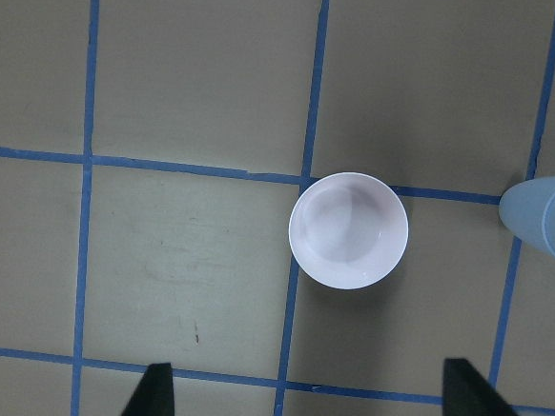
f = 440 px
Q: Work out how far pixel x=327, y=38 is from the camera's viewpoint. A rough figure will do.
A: Approx. 0.47 m
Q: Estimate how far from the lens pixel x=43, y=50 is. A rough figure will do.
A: Approx. 0.47 m
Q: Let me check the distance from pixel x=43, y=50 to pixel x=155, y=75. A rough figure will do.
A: Approx. 0.12 m
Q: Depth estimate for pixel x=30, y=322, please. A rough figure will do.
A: Approx. 0.51 m
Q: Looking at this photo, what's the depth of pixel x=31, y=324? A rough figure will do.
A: Approx. 0.51 m
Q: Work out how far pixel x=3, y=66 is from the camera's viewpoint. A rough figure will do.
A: Approx. 0.47 m
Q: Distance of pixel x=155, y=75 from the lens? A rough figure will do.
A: Approx. 0.47 m
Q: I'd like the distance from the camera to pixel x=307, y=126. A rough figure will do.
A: Approx. 0.48 m
